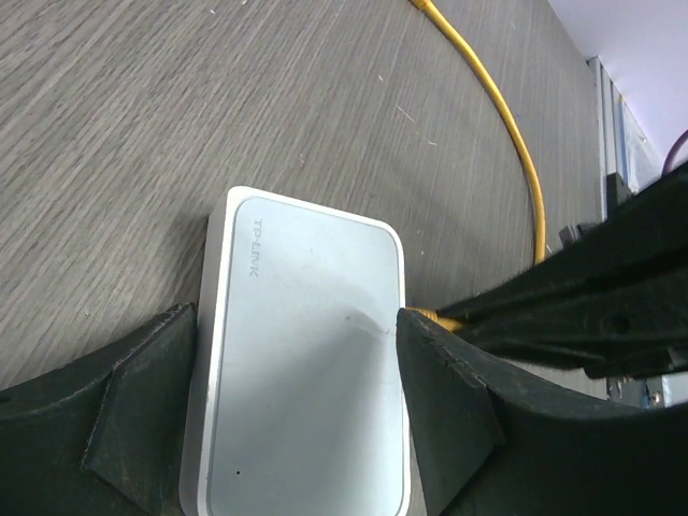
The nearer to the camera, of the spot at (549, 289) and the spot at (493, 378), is the spot at (493, 378).
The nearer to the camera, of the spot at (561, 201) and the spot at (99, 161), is the spot at (99, 161).
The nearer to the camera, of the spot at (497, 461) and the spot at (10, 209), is the spot at (497, 461).
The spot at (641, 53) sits 62 cm from the camera.
